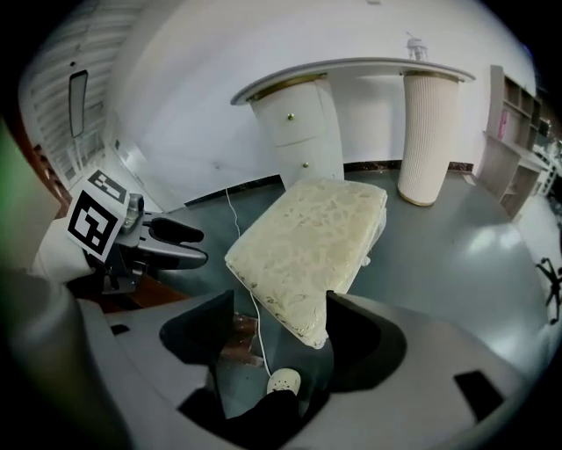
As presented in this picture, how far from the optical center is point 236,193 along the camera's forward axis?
57.68 inches

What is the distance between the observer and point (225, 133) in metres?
0.976

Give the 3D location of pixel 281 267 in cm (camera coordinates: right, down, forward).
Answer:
(0.1, 6.9, 21.4)

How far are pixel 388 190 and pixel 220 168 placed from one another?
1.524 m

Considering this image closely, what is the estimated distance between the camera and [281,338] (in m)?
0.440

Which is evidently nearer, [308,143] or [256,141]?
[308,143]

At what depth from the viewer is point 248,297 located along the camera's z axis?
61.8 centimetres

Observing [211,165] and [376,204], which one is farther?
[211,165]

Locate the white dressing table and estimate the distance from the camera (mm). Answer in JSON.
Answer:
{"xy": [299, 114], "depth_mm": 409}

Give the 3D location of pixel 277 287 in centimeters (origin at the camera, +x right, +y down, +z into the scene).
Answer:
(-0.5, 9.6, 19.5)

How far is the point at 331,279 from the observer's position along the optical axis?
174mm

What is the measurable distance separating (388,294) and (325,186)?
49.1cm

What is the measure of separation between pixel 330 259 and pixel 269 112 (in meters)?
0.570

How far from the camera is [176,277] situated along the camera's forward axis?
90.5 cm

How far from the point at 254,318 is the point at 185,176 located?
181.6 cm

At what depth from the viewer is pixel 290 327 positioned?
6.29 inches

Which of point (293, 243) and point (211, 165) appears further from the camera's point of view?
point (211, 165)

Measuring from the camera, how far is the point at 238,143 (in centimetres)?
103.8
